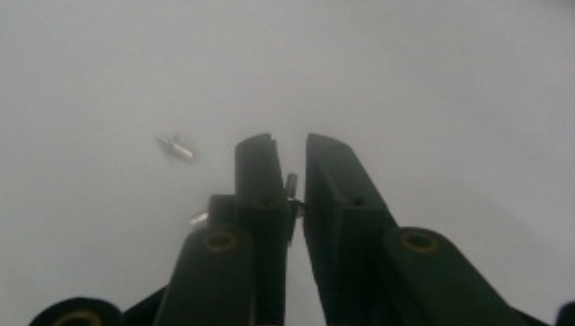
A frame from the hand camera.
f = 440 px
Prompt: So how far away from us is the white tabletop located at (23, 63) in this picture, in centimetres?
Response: About 19.5 cm from the camera.

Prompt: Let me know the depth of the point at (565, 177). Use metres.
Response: I'd say 0.169 m.

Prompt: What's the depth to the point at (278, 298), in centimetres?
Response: It's 8.1 cm away.

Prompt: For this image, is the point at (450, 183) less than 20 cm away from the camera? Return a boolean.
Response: True

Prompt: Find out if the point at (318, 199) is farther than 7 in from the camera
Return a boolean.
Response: False

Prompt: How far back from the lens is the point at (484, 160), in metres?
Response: The point at (484, 160) sits about 0.172 m away.

